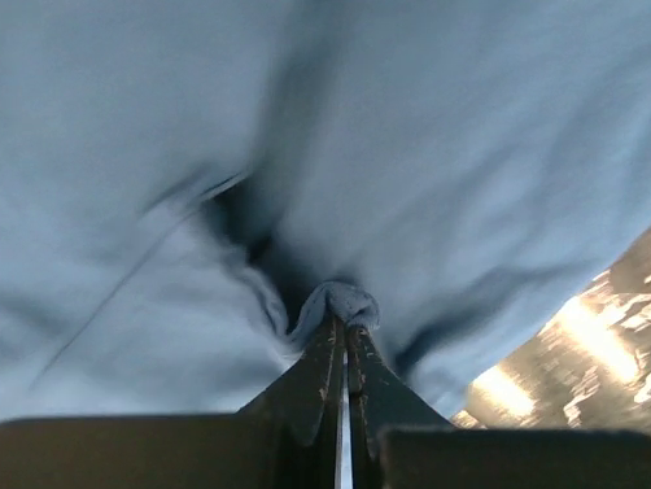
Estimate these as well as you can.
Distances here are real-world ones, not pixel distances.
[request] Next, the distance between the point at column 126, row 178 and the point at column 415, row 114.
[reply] 8cm
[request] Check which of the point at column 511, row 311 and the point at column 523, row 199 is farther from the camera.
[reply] The point at column 511, row 311
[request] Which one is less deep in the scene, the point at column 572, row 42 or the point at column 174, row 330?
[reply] The point at column 572, row 42
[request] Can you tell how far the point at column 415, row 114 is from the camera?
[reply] 12cm
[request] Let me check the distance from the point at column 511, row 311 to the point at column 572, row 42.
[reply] 8cm
